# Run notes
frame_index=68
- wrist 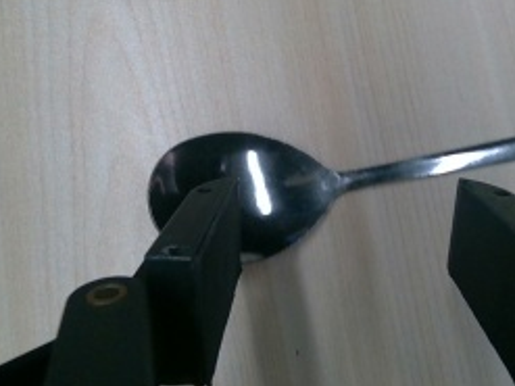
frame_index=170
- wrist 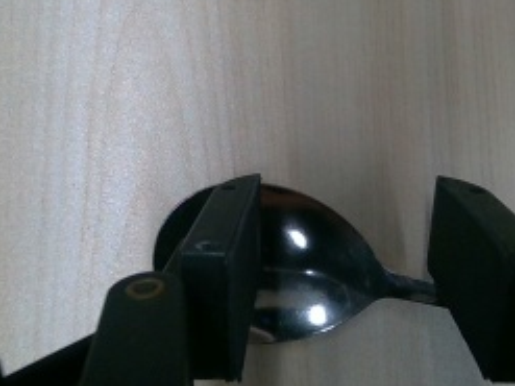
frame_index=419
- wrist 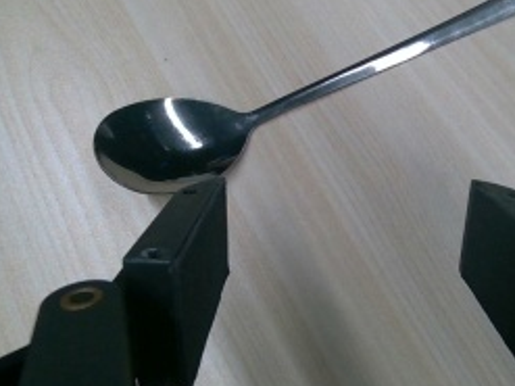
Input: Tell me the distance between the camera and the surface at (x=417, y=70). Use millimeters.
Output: 168
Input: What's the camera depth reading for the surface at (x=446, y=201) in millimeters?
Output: 156
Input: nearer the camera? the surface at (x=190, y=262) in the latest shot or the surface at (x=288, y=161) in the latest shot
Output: surface at (x=190, y=262) in the latest shot
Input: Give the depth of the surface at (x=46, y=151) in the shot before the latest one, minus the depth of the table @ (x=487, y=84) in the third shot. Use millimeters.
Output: -53
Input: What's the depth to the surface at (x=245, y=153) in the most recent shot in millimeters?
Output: 164
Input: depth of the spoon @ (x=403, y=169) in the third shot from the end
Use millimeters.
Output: 134
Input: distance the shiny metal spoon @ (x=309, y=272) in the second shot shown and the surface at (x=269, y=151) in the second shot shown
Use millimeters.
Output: 36
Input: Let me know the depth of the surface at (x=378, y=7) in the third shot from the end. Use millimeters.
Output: 138
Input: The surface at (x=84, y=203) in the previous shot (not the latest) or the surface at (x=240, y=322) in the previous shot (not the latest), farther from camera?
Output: surface at (x=84, y=203) in the previous shot (not the latest)
